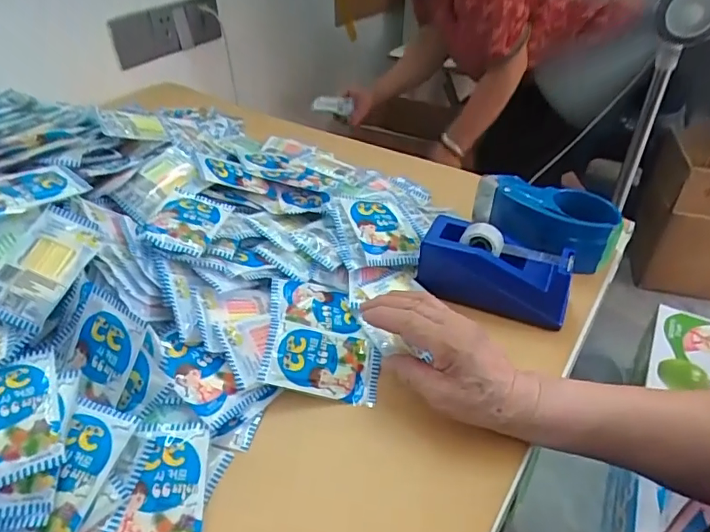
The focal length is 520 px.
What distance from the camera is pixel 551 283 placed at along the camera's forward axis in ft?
1.60

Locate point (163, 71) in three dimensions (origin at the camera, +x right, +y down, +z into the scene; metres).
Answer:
(-0.374, -0.380, 1.013)

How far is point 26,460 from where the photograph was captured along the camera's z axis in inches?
13.76

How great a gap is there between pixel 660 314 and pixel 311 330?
3.130ft

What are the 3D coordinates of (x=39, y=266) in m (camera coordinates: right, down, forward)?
(-0.259, 0.000, 0.424)

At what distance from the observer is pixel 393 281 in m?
0.53

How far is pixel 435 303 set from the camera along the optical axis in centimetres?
43.3

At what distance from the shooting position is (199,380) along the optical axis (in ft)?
1.40

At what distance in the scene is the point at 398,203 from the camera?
61.7 cm

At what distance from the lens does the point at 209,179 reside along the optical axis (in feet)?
1.81

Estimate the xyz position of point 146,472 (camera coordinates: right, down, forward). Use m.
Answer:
(-0.153, 0.151, 0.379)

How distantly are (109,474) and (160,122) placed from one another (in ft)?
1.28

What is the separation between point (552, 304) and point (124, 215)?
0.42 metres

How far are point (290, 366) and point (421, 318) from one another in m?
0.12

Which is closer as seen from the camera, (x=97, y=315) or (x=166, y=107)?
(x=97, y=315)

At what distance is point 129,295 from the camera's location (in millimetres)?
434

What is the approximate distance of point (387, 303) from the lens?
1.424 feet

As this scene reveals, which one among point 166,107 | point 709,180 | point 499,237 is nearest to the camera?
point 499,237

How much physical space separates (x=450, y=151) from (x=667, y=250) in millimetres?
664

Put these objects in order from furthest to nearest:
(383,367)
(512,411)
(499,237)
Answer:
(499,237) > (383,367) > (512,411)

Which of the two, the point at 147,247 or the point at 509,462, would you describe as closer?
the point at 509,462

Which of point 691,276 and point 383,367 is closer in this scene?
point 383,367

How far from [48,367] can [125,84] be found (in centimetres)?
79.3
